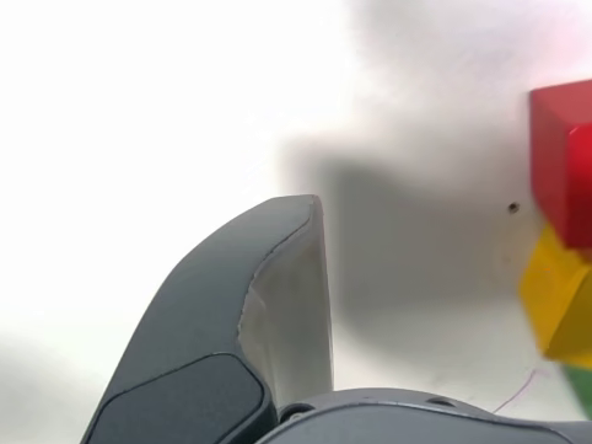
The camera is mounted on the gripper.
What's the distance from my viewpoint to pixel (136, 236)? 215 mm
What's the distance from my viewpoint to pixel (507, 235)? 188 mm
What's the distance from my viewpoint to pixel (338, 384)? 239 mm
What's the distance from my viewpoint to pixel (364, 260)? 204 mm
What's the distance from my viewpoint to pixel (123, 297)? 233 mm
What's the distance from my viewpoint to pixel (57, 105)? 191 mm
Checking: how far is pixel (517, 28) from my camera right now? 154 mm
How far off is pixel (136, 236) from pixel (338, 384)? 121 mm
